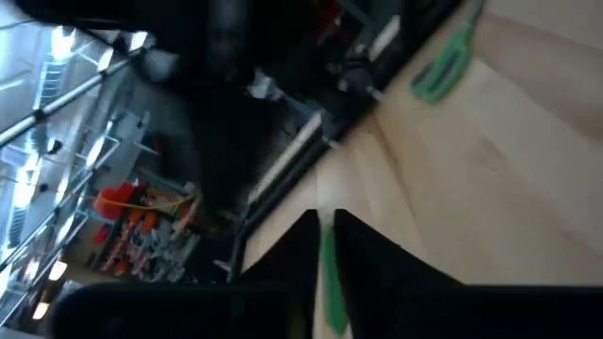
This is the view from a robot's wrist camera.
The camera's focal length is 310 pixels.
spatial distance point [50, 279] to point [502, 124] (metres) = 4.45
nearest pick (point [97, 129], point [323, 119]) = point [323, 119]
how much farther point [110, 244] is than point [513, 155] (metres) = 2.54
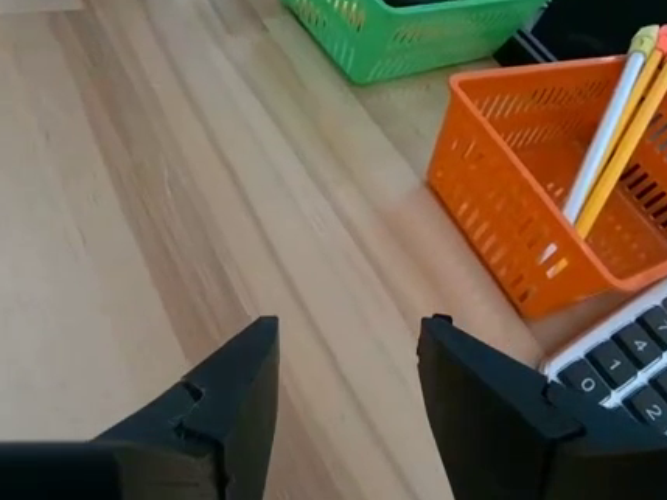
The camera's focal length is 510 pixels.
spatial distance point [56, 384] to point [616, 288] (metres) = 0.19
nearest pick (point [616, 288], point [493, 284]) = point [616, 288]
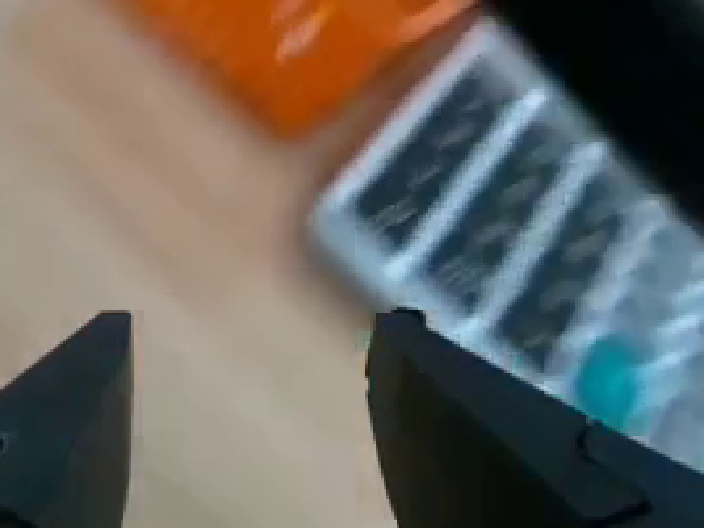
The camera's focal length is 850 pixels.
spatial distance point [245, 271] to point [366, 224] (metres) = 0.03
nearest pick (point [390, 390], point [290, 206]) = point [390, 390]
